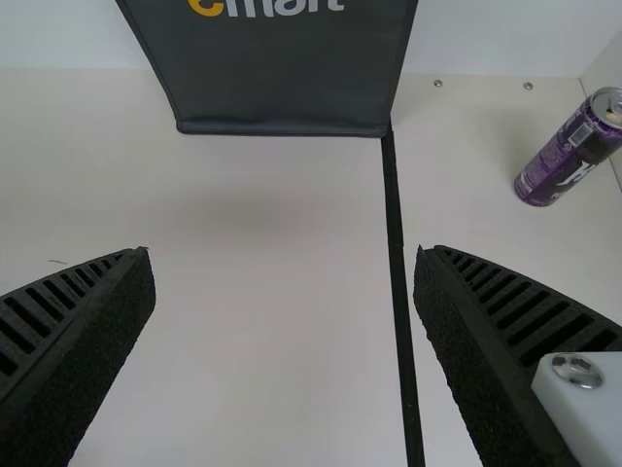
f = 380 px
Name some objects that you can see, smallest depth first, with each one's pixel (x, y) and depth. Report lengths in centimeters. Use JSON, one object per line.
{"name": "purple beverage can", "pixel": [593, 132], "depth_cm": 37.5}
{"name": "black emart bag", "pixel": [264, 67], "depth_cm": 43.6}

